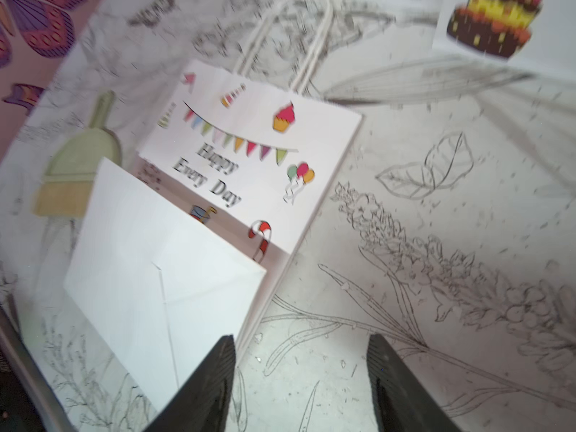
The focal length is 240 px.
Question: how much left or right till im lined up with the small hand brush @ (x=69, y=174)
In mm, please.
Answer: Maybe 281mm left.

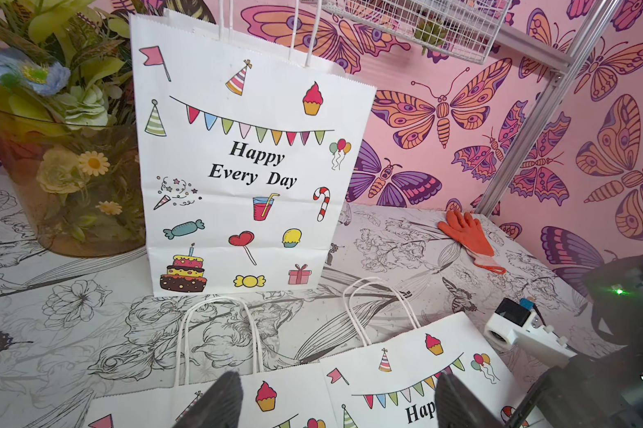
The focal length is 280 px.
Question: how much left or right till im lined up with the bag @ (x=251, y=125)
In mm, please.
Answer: Maybe 83mm left.

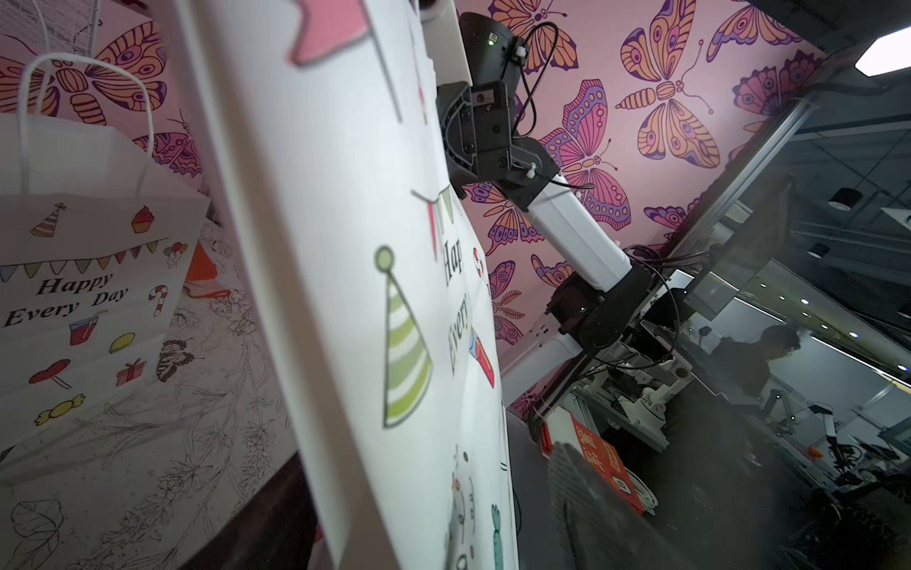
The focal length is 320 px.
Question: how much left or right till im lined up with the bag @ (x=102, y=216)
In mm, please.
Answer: Maybe 294mm left.

